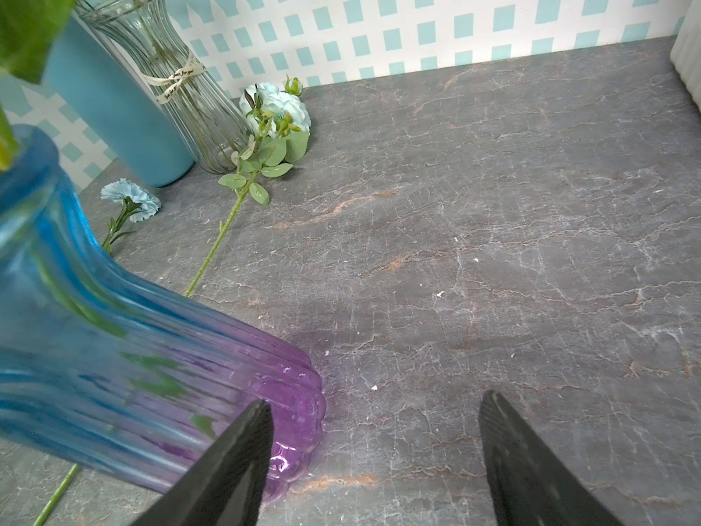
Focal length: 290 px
(1) The point at (30,249) vs the point at (220,305): is the first one nearer the camera?
Solution: Yes.
(2) The point at (388,44) vs the point at (266,104): is the first one nearer the camera?
Solution: No.
(3) The point at (685,505) vs the point at (369,115): is the first one nearer the camera?
Solution: Yes.
(4) How far off is the point at (117,107) from whoever took this picture? (in metres)
Solution: 0.444 meters.
(5) Measure the point at (117,107) to the point at (266,104), straight line. (in metres)
Solution: 0.208 meters.
